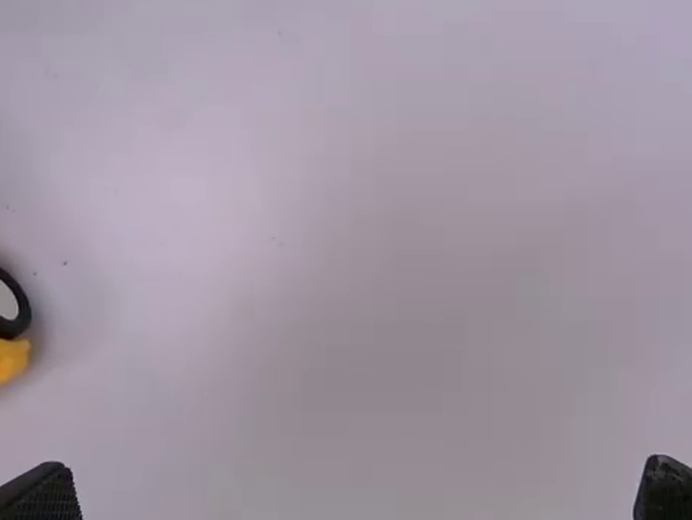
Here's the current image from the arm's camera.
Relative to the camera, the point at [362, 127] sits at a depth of 193 millimetres.
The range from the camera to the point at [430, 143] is 193 millimetres.
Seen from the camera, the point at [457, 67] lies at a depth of 192 millimetres.
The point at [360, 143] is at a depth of 193 millimetres.
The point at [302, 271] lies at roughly 195 millimetres from the camera.
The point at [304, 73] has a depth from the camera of 191 millimetres.
